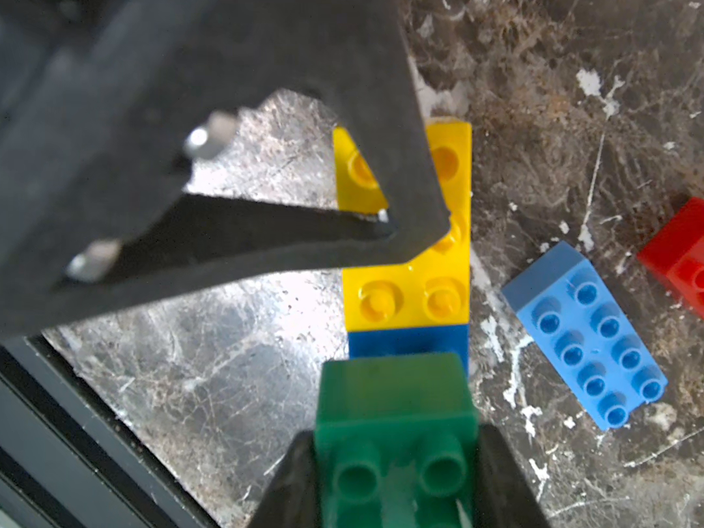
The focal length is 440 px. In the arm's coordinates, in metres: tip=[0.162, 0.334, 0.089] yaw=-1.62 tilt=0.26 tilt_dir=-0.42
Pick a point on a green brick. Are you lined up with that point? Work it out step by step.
Green brick: at (396, 415)
Going straight down, the gripper lands at: (400, 454)
Gap right in the picture ≈ -0.002 m
Gap up in the picture ≈ 0.015 m
Picture right, in the arm's axes = (cos(yaw), sin(yaw)) = (cos(-1.62), sin(-1.62)) = (-0.049, -0.999)
Picture up, in the arm's axes = (-sin(yaw), cos(yaw)) = (0.999, -0.049)
Move = gap right × picture right + gap up × picture up = -0.002 × (-0.049, -0.999) + 0.015 × (0.999, -0.049) = (0.015, 0.001) m
Goal = tip + move = (0.162, 0.334) + (0.015, 0.001) = (0.177, 0.335) m
Distance to move = √(0.015² + 0.001²) = 0.015 m
Lined up (within 0.02 m)? 0.015 < 0.02, so yes
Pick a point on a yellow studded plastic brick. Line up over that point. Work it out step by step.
Yellow studded plastic brick: at (414, 293)
Going straight down, the gripper lands at: (400, 454)
Gap right in the picture ≈ 0.005 m
Gap up in the picture ≈ 0.027 m
Picture right, in the arm's axes = (cos(yaw), sin(yaw)) = (cos(-1.62), sin(-1.62)) = (-0.049, -0.999)
Picture up, in the arm's axes = (-sin(yaw), cos(yaw)) = (0.999, -0.049)
Move = gap right × picture right + gap up × picture up = 0.005 × (-0.049, -0.999) + 0.027 × (0.999, -0.049) = (0.027, -0.006) m
Goal = tip + move = (0.162, 0.334) + (0.027, -0.006) = (0.189, 0.328) m
Distance to move = √(0.027² + (-0.006)²) = 0.028 m
Already lined up (within 0.02 m)? 0.028 ≥ 0.02, so no
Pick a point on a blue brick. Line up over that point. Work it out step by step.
Blue brick: at (562, 301)
Going straight down, the gripper lands at: (400, 454)
Gap right in the picture ≈ 0.064 m
Gap up in the picture ≈ 0.004 m
Picture right, in the arm's axes = (cos(yaw), sin(yaw)) = (cos(-1.62), sin(-1.62)) = (-0.049, -0.999)
Picture up, in the arm's axes = (-sin(yaw), cos(yaw)) = (0.999, -0.049)
Move = gap right × picture right + gap up × picture up = 0.064 × (-0.049, -0.999) + 0.004 × (0.999, -0.049) = (0.001, -0.064) m
Goal = tip + move = (0.162, 0.334) + (0.001, -0.064) = (0.163, 0.270) m
Distance to move = √(0.001² + (-0.064)²) = 0.064 m
Already lined up (within 0.02 m)? 0.064 ≥ 0.02, so no
